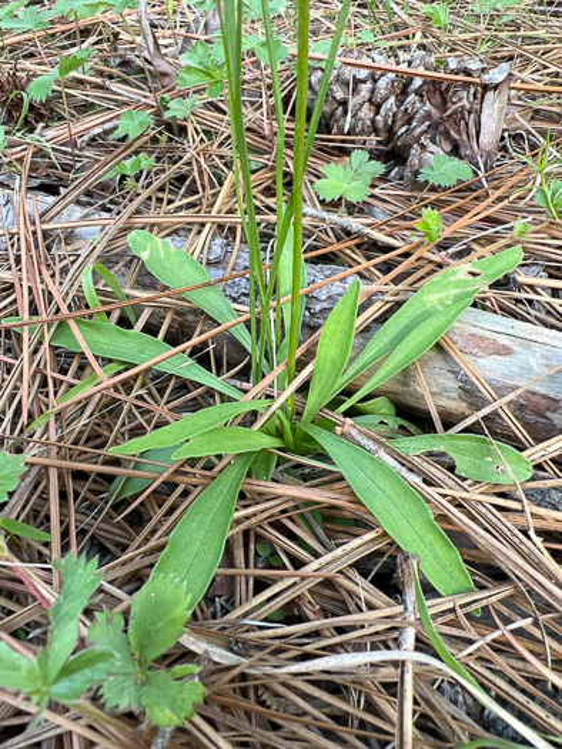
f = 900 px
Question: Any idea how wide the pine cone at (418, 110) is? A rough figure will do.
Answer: 0.06m

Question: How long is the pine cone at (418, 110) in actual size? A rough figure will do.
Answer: 0.09m

